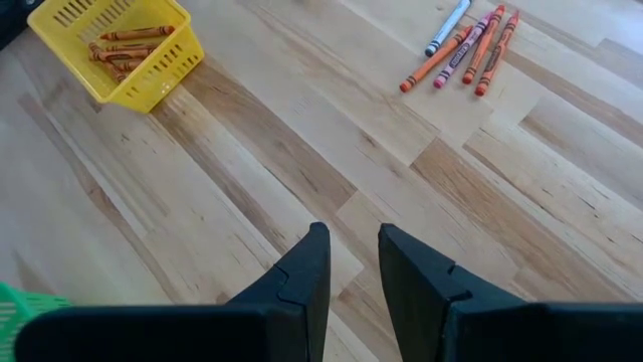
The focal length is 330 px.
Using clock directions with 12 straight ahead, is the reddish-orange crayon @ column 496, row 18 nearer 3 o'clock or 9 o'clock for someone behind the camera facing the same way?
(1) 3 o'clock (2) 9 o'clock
1
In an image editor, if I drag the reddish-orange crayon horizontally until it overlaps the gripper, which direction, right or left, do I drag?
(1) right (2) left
2
